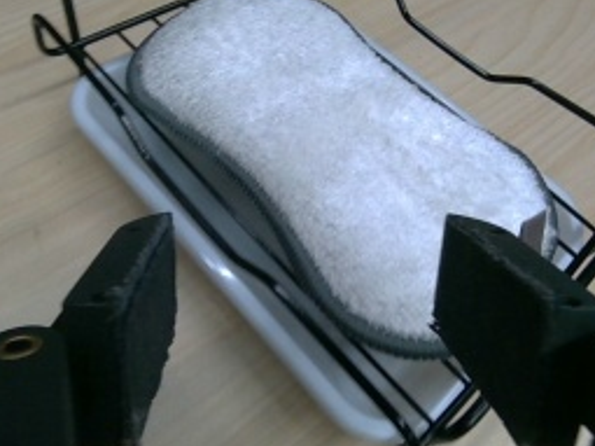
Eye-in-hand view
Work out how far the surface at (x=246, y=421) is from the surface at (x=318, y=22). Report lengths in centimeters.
14.9
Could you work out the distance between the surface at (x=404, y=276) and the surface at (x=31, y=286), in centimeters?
13.1
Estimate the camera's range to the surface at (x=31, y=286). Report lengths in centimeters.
17.8
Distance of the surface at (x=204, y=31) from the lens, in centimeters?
18.4
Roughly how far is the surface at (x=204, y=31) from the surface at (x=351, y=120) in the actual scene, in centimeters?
6.5
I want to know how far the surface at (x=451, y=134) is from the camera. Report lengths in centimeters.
17.6
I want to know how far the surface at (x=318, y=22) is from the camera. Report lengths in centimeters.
19.7
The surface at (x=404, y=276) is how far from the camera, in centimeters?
15.2
